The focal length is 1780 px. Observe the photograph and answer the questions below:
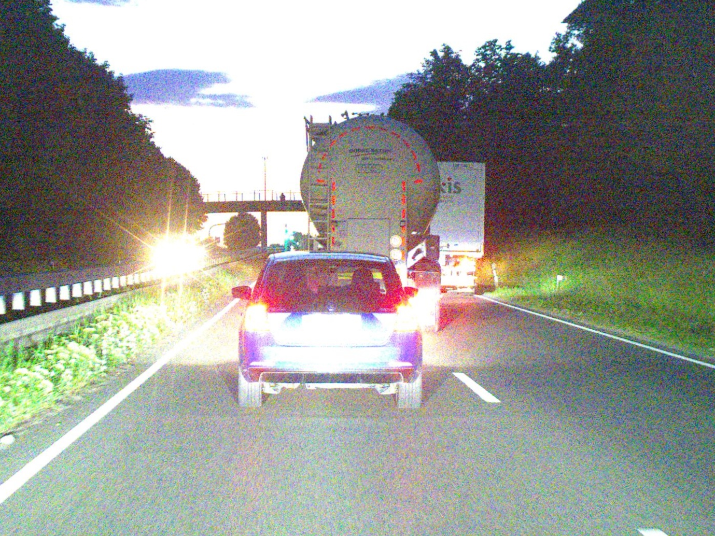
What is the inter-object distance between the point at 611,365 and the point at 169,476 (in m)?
12.4

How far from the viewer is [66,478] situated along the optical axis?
11.4 meters

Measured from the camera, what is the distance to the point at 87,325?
21.6 m

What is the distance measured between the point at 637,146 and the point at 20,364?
60.9m

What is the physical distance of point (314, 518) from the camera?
32.8ft

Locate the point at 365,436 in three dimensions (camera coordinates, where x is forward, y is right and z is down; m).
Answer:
(14.11, 0.06, 1.33)

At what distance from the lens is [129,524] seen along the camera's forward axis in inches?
376

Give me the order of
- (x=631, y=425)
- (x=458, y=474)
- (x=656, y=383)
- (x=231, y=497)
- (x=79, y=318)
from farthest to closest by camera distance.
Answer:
(x=79, y=318) → (x=656, y=383) → (x=631, y=425) → (x=458, y=474) → (x=231, y=497)

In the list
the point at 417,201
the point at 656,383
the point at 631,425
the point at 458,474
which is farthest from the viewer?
the point at 417,201

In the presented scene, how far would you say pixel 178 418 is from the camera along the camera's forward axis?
15.4 m

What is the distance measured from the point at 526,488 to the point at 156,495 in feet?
7.64

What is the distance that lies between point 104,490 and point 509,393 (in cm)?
820

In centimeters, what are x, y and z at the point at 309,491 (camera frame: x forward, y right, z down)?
(1097, -30, 137)

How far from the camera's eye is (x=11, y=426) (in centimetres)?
1349

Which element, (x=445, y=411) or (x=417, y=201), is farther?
(x=417, y=201)

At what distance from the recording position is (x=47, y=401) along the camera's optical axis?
15182mm

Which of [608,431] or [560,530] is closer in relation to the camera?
[560,530]

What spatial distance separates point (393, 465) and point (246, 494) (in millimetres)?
1789

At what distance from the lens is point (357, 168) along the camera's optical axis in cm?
3031

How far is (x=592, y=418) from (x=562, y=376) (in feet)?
16.7

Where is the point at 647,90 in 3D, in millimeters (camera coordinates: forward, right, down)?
(72752, 11820, -7195)

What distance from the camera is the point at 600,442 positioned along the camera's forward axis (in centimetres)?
1389
